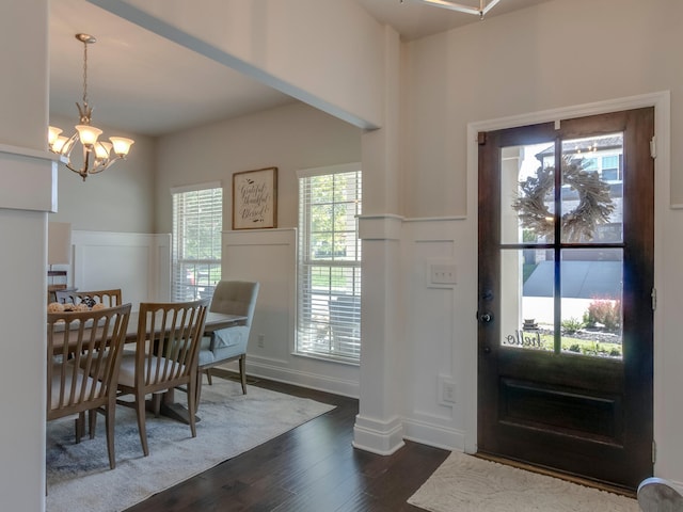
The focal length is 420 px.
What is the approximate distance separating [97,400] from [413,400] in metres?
1.95

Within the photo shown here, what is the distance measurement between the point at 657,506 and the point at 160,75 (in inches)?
155

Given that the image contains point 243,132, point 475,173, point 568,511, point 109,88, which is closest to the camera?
point 568,511

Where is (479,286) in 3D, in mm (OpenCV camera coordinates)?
(866, 191, 2660)

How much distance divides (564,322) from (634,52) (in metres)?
1.50

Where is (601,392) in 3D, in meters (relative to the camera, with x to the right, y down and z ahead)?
(1.43, 0.75, 2.33)

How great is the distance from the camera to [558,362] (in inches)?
96.2

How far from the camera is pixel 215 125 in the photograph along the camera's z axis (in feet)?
15.8

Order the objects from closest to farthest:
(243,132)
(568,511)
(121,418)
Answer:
1. (568,511)
2. (121,418)
3. (243,132)

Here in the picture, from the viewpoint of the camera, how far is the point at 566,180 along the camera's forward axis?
244 centimetres

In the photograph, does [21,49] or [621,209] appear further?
[621,209]

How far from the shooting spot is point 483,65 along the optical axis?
269 cm

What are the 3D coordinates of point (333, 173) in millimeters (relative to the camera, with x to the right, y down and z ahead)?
(-74, -763, 3914)

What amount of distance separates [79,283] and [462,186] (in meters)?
4.26

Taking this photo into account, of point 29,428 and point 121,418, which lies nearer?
point 29,428

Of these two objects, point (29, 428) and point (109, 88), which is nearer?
point (29, 428)

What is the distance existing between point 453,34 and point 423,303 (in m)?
1.79

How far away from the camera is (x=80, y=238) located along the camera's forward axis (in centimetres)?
473

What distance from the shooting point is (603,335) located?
2338 mm

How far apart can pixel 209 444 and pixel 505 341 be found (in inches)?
79.1

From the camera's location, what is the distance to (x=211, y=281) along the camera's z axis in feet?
16.1

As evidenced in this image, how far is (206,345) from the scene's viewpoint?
137 inches

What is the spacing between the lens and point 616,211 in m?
2.30
